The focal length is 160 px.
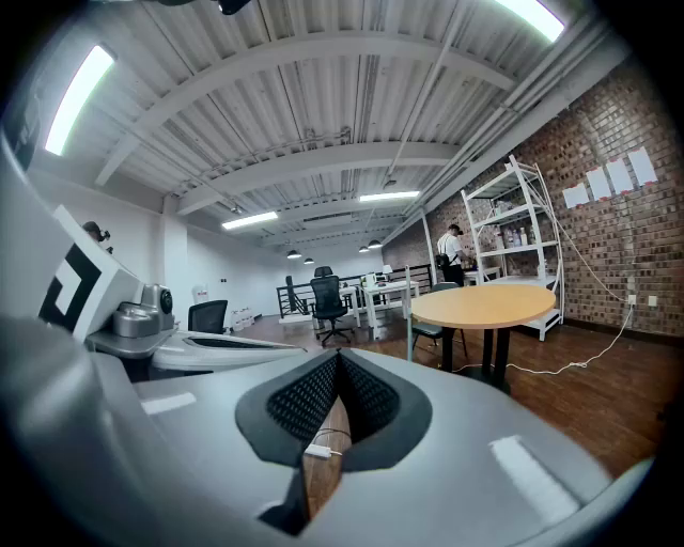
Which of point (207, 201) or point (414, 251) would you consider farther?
point (414, 251)

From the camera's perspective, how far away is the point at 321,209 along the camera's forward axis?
13.298 ft

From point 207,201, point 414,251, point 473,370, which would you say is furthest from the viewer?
point 414,251

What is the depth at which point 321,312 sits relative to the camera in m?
2.61

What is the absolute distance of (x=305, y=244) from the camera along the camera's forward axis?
6.03 m

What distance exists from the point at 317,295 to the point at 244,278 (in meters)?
3.28

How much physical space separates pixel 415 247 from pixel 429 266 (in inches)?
47.57

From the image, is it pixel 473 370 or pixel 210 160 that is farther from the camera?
pixel 210 160

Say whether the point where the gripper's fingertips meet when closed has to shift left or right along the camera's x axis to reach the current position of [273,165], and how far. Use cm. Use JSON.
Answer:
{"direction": "left", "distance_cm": 105.3}

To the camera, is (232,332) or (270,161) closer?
(270,161)

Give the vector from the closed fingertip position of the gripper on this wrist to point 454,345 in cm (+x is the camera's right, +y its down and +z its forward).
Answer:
(138.0, 85.6, 152.1)

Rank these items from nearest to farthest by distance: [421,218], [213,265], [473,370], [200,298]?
[473,370] < [200,298] < [213,265] < [421,218]

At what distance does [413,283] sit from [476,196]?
65.41 inches

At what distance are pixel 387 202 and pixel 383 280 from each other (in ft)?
6.88

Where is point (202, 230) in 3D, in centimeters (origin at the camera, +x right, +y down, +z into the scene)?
(-323.2, -94.9, 299.9)

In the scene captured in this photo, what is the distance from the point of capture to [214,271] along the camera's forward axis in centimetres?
351.3

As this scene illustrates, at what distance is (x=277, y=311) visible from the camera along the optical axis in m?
5.83

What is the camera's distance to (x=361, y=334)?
2679 mm

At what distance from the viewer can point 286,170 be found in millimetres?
2111

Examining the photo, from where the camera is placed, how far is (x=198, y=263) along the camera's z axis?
303.8 cm

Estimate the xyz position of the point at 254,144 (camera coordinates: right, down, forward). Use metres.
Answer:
(-1.234, -1.796, 1.777)

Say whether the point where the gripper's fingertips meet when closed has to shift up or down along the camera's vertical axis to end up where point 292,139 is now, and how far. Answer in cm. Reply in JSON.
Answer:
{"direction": "up", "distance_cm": 192.6}

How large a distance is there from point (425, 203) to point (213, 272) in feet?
19.71

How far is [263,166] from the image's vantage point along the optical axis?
211.6cm

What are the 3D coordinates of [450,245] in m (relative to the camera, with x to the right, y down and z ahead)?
(1.908, -0.456, 2.508)

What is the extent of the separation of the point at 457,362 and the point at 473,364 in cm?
16.7

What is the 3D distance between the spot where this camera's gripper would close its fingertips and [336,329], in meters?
2.73
